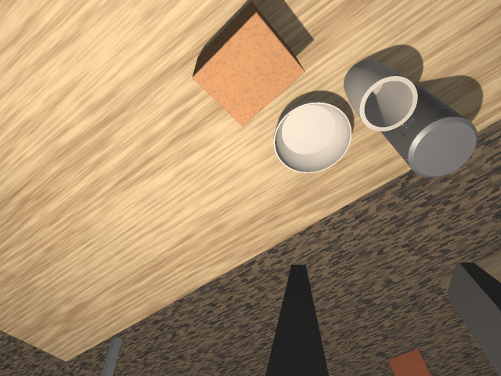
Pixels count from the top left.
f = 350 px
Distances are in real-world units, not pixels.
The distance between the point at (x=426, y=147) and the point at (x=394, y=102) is 7 cm.
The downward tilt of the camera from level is 55 degrees.
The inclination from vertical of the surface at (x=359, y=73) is 4 degrees.
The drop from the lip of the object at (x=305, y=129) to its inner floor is 3 cm.
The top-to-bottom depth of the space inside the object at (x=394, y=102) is 7 cm.
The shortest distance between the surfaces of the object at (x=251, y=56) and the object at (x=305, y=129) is 4 cm.
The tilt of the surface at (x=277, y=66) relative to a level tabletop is 0 degrees.
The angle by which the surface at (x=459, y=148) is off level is 0 degrees.
